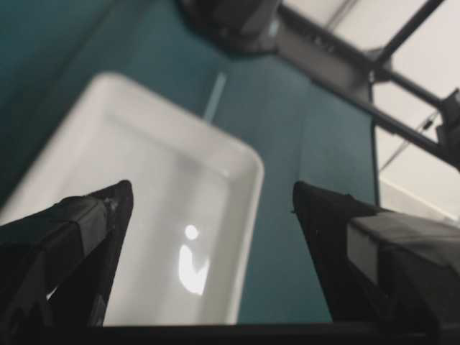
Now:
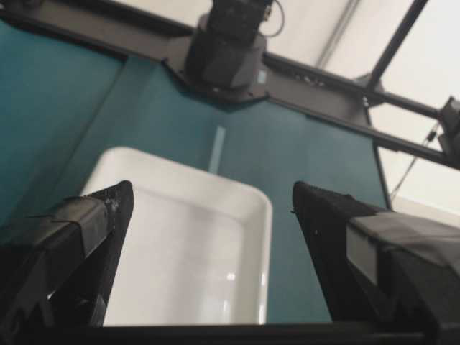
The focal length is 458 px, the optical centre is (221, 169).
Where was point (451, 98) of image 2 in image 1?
[457, 90]
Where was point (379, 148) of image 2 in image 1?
[377, 128]
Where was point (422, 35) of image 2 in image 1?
[438, 18]
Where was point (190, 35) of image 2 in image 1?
out of view
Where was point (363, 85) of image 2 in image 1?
[372, 59]
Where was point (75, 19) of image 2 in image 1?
out of view
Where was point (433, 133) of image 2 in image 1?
[430, 121]
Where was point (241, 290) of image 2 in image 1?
[217, 253]
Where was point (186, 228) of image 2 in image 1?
[170, 178]
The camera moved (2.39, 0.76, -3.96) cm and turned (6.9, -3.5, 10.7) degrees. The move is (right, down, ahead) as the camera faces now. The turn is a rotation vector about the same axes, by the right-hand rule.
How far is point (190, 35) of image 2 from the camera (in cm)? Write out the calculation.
Match in image 1: out of view, so can't triangulate
Depth by eye ≈ 87.1 cm
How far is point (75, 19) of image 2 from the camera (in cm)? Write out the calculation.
Match in image 1: out of view, so can't triangulate
Depth by eye ≈ 80.4 cm
